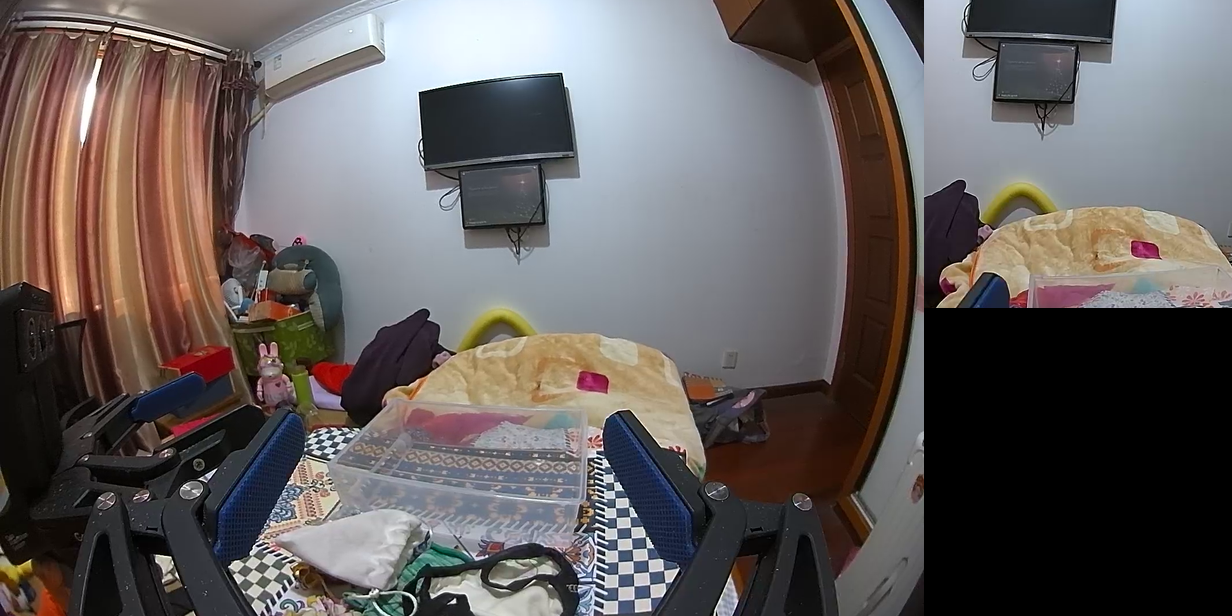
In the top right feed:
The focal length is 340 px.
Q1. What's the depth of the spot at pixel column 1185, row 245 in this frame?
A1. Somewhere near 1.0 m.

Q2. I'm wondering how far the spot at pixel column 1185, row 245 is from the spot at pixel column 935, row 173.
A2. Roughly 1.3 m.

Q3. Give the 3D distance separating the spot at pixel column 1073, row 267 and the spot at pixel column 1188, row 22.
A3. My estimate is 1.5 m.

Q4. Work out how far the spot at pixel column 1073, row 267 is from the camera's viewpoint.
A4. Somewhere near 0.9 m.

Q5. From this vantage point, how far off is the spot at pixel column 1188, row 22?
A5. Roughly 1.7 m from the viewpoint.

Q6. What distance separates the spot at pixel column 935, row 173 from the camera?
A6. It's about 1.7 m away.

